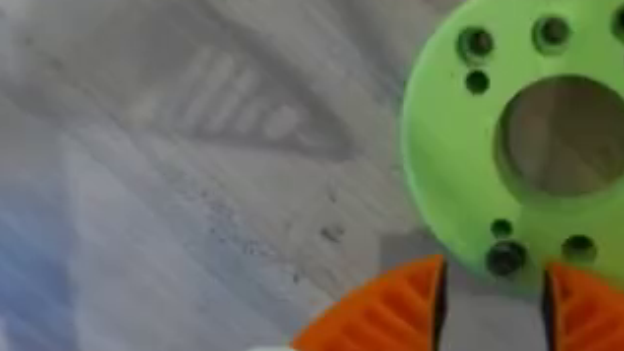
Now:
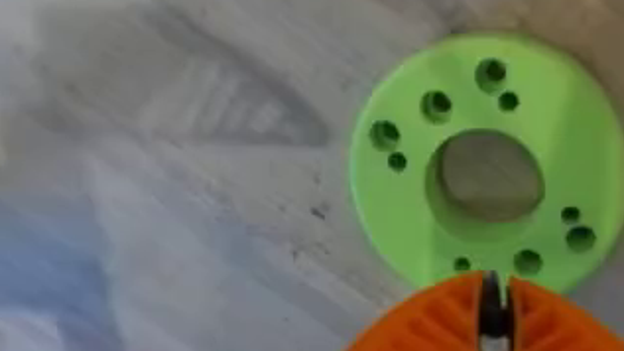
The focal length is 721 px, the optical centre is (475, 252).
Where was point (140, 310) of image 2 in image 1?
[106, 325]
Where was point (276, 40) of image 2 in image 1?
[306, 34]
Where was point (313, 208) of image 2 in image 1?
[324, 228]
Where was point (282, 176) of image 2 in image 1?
[292, 189]
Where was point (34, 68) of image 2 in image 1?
[16, 35]
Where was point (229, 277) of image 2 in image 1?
[214, 297]
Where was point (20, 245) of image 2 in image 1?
out of view
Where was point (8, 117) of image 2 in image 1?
out of view
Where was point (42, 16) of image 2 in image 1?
out of view
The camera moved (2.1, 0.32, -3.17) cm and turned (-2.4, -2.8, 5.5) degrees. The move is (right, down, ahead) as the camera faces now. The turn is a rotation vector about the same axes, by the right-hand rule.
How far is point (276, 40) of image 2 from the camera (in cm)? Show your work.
In image 1: (306, 34)
Lens distortion: small
Without the rotation = (306, 34) rotated by (2.4, 2.8, -5.5) degrees = (319, 19)
Disparity in x = 319 − 276 = 43 px
Pixels from centre = 319 − 475 = -156 px
Depth = (focal length × move right − pixels from centre × move ahead) ÷ disparity = (721 × 2.1 − (-156) × (-3.17)) ÷ 43 = (1514.1 − 494.52) ÷ 43 = 1019.58 ÷ 43 = 23.7 cm
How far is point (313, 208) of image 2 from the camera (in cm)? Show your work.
In image 1: (324, 228)
Lens distortion: small
Without the rotation = (324, 228) rotated by (2.4, 2.8, -5.5) degrees = (357, 211)
Disparity in x = 357 − 313 = 44 px
Pixels from centre = 357 − 475 = -118 px
Depth = (focal length × move right − pixels from centre × move ahead) ÷ disparity = (721 × 2.1 − (-118) × (-3.17)) ÷ 44 = (1514.1 − 374.06) ÷ 44 = 1140.04 ÷ 44 = 25.9 cm
